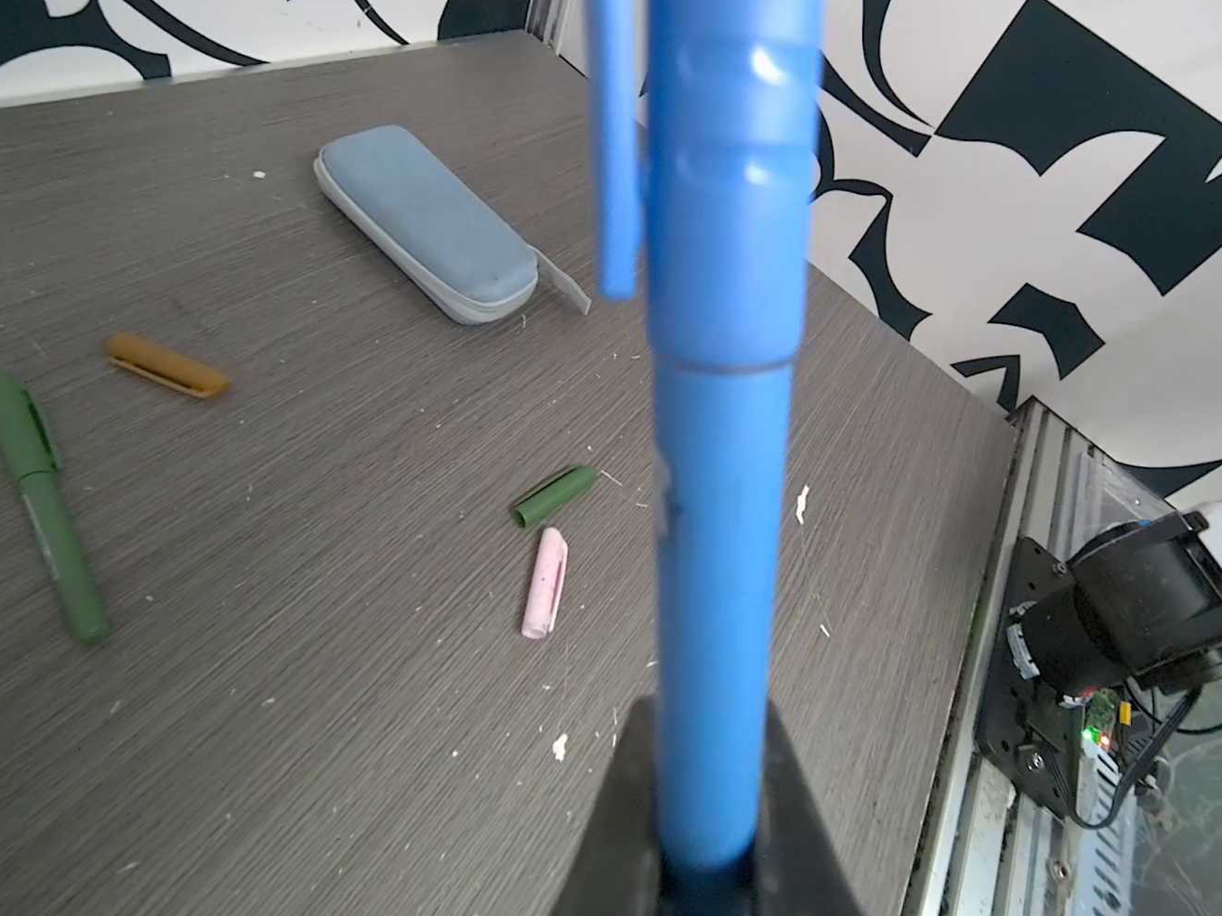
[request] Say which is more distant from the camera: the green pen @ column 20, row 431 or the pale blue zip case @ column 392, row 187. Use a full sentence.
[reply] Between the green pen @ column 20, row 431 and the pale blue zip case @ column 392, row 187, the object deeper in the scene is the pale blue zip case.
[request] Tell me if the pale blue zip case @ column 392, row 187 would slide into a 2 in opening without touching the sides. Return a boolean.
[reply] false
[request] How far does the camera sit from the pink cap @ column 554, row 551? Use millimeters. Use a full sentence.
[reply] The estimated depth of the pink cap @ column 554, row 551 from the camera is 358 mm.
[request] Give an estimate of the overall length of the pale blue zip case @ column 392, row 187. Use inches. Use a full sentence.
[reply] A ruler laid along the pale blue zip case @ column 392, row 187 would read about 7.0 in.
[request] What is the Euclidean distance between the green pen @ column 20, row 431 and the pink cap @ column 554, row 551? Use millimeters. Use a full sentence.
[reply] Taking depth into account, the green pen @ column 20, row 431 and the pink cap @ column 554, row 551 are 253 mm apart.
